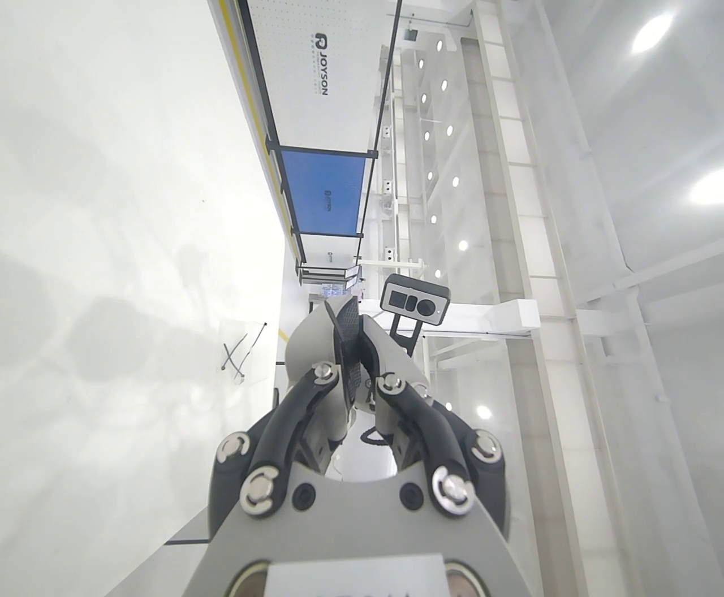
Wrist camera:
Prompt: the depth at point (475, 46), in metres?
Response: 4.542 metres

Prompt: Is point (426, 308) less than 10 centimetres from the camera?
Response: no

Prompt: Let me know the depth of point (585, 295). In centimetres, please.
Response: 324.0 centimetres

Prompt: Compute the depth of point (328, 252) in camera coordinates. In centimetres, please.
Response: 371.8 centimetres

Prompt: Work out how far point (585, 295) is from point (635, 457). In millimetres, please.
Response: 1867 millimetres

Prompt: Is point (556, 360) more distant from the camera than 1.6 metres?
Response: yes

